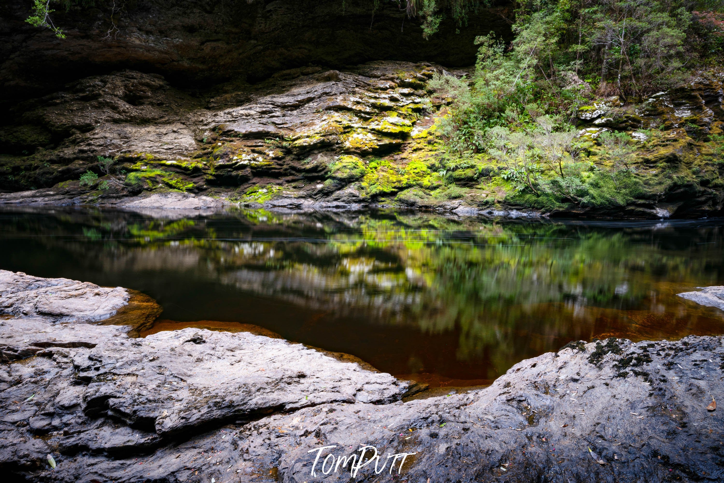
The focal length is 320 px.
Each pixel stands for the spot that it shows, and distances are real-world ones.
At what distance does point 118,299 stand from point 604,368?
5016mm

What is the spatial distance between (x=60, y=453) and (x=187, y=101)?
2600cm

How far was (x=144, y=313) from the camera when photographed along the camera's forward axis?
3.81 metres

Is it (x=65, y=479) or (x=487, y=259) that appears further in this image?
(x=487, y=259)

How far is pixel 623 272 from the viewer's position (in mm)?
5578

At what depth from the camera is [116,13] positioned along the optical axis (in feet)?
58.9

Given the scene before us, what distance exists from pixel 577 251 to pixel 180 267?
8069 millimetres

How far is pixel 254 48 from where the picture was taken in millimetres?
20891

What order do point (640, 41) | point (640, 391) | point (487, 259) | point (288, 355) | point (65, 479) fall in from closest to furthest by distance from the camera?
point (65, 479) < point (640, 391) < point (288, 355) < point (487, 259) < point (640, 41)

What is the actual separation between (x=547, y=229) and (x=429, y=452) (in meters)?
10.4

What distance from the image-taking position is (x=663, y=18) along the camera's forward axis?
1346 cm

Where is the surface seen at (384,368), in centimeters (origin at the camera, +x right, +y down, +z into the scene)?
(20, 110, 282)

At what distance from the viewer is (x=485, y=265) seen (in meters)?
6.11

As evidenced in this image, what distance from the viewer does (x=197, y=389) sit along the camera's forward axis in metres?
2.02

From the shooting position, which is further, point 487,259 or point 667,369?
point 487,259

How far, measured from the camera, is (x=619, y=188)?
39.8 ft

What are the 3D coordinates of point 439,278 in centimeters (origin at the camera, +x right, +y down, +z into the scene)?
(128, 61, 535)

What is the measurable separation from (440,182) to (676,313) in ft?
44.0

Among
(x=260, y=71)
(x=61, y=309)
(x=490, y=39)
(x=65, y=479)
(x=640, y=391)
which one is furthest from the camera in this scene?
(x=260, y=71)

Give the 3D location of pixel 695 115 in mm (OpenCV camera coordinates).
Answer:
(13370, -5057, 12969)

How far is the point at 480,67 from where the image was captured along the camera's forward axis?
17.8 meters

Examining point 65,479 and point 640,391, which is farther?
point 640,391

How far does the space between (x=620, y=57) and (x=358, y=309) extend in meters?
18.0
